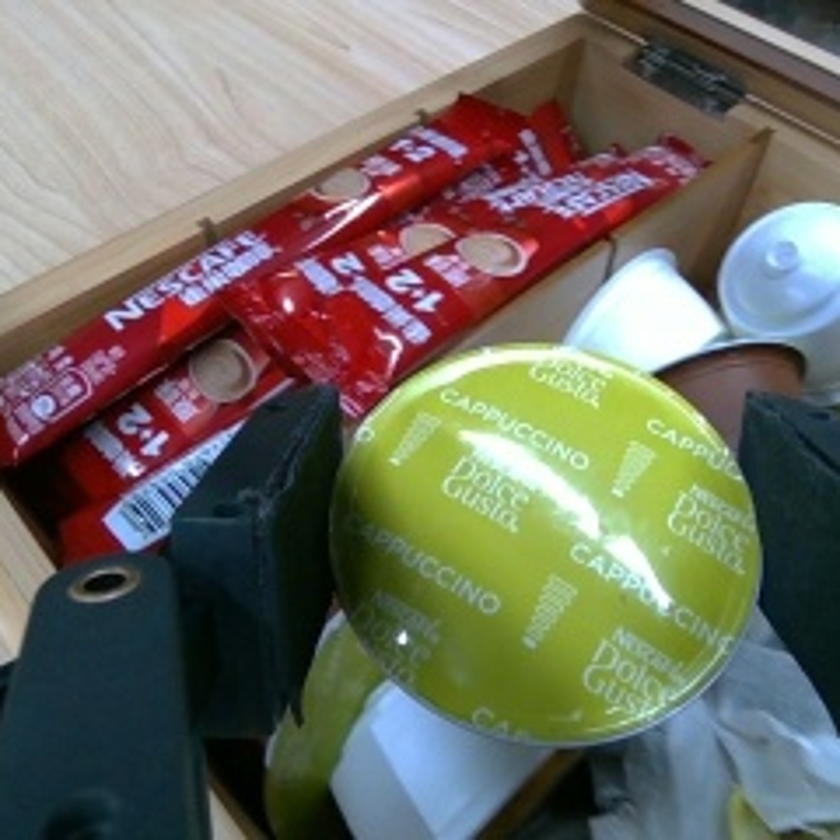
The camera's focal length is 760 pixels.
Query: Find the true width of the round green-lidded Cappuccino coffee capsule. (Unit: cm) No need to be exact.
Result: That'd be about 5 cm.
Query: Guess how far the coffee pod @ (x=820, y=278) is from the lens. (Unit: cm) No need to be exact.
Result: Roughly 18 cm.
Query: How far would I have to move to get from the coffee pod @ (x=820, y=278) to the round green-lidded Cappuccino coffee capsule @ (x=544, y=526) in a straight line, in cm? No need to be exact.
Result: Close to 13 cm.
